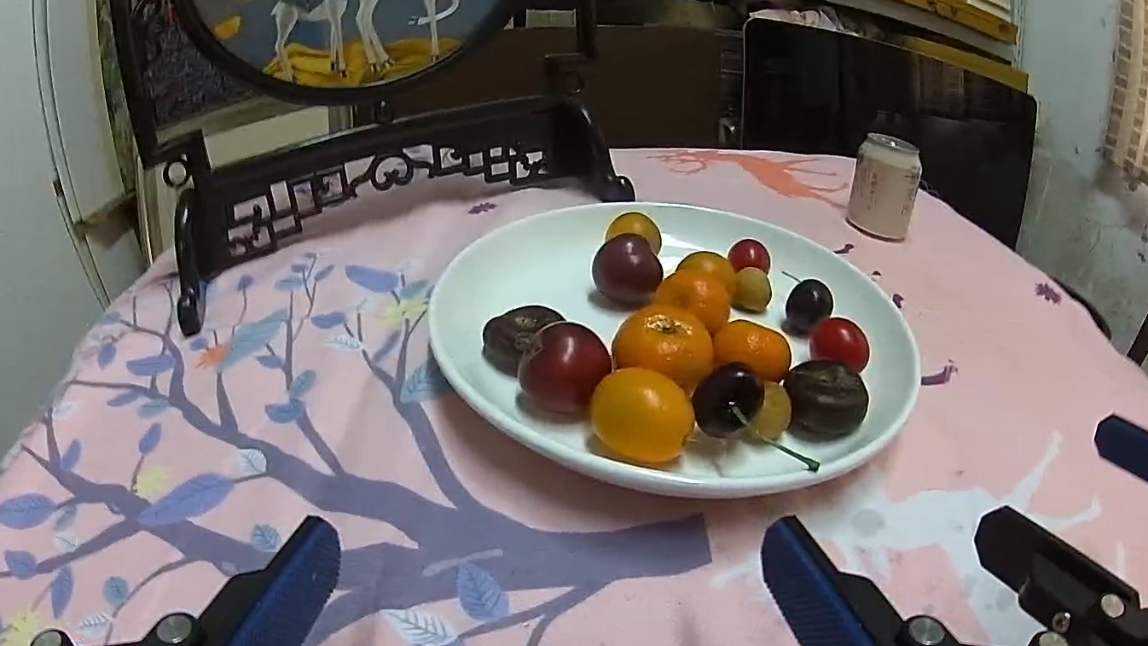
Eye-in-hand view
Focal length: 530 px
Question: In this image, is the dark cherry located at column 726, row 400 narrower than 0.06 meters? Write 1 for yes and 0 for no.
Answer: 1

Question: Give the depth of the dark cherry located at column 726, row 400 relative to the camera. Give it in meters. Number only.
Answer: 0.189

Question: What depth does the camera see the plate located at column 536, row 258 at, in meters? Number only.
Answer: 0.327

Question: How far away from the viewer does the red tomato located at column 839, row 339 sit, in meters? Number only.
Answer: 0.232

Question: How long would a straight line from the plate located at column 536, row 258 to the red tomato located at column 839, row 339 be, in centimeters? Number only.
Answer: 18.7

